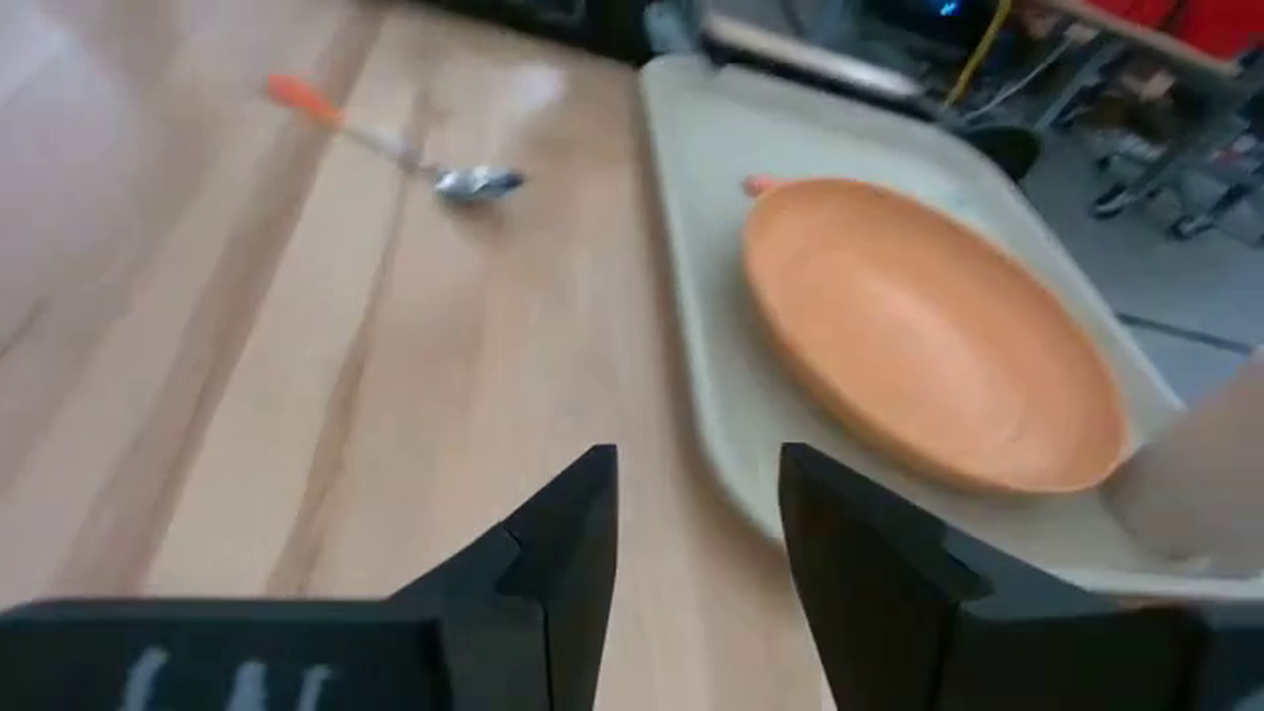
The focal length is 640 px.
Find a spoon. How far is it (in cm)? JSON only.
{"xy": [480, 184], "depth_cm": 34.2}
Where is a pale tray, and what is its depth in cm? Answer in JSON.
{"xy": [739, 121], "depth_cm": 50.4}
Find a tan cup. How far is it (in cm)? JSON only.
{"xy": [1187, 486], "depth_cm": 30.6}
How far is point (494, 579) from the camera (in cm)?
6.1
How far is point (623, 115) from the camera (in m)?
0.456
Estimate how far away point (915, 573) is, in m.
0.063
